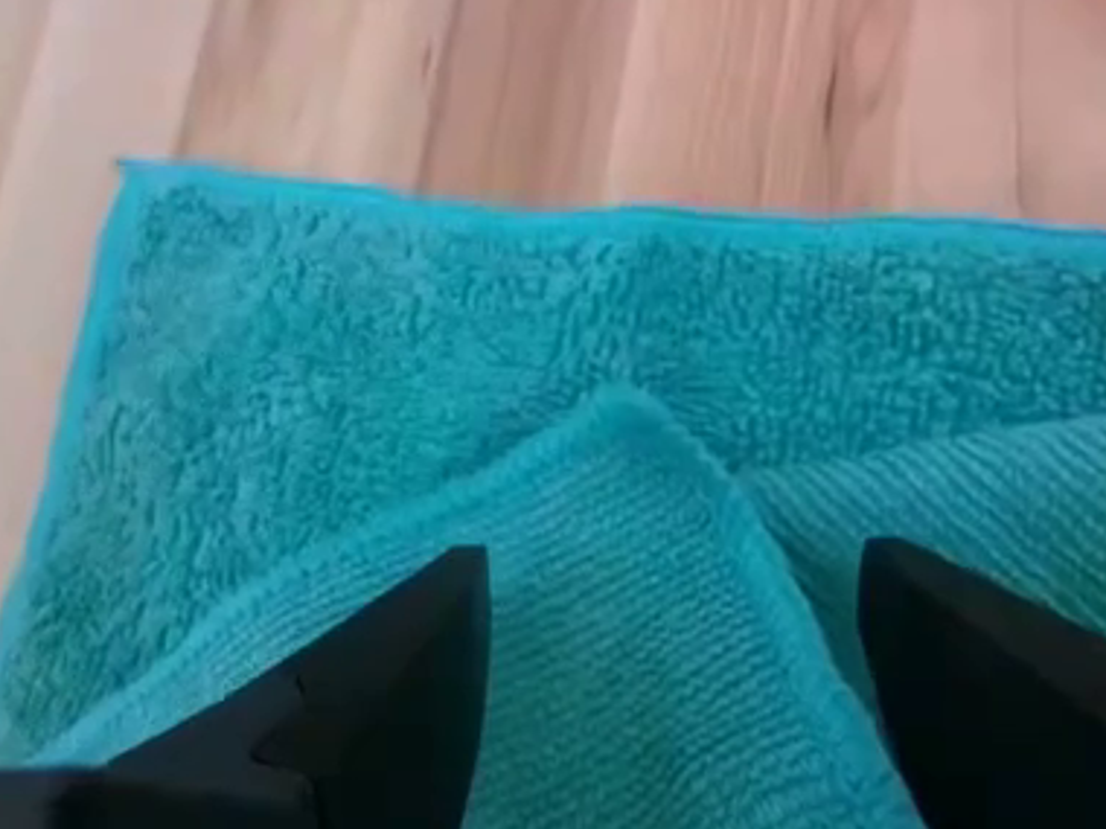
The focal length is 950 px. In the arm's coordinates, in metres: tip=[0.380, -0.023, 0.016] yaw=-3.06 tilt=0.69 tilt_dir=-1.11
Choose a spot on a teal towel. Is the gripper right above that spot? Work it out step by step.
Teal towel: at (653, 397)
Going straight down, the gripper lands at: (694, 598)
Error right in the image ≈ -0.005 m
Error up in the image ≈ 0.027 m
Image right, in the arm's axes = (cos(yaw), sin(yaw)) = (cos(-3.06), sin(-3.06)) = (-0.997, -0.082)
Image up, in the arm's axes = (-sin(yaw), cos(yaw)) = (0.082, -0.997)
Move = error right × image right + error up × image up = -0.005 × (-0.997, -0.082) + 0.027 × (0.082, -0.997) = (0.007, -0.027) m
Target = tip + move = (0.380, -0.023) + (0.007, -0.027) = (0.387, -0.050) m
Length of the move = √(0.007² + (-0.027)²) = 0.028 m
Lined up (within 0.02 m)? 0.028 ≥ 0.02, so no
